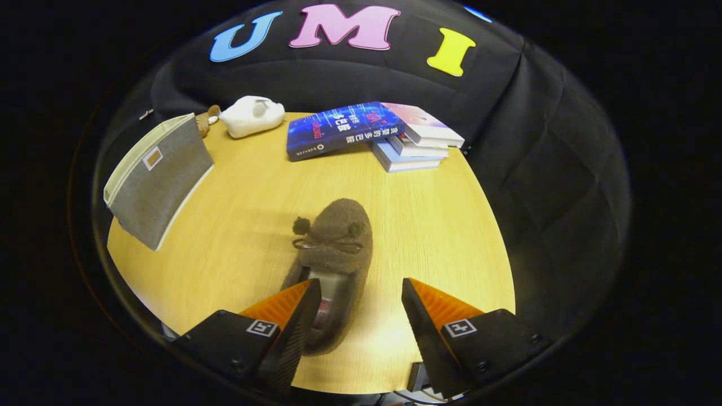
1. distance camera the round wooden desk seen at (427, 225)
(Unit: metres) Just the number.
0.315
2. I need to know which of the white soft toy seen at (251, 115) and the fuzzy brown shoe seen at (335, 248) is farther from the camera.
white soft toy
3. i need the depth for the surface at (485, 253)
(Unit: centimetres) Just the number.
29.0
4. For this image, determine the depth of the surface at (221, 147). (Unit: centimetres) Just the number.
37.4
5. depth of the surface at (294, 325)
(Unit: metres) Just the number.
0.075
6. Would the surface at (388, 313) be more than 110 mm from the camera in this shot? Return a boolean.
True
